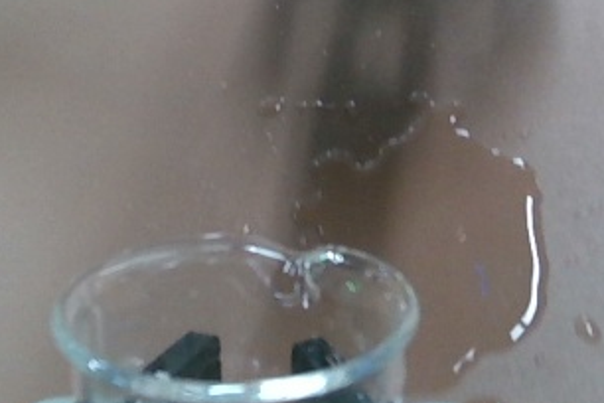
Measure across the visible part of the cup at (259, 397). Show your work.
Real size ≈ 5.0 cm
Endpoints: (77, 397), (401, 397)
Size in the image = 401 - 77 = 324 px
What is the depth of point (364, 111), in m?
0.312
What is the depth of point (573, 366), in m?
0.230
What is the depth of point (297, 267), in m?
0.334
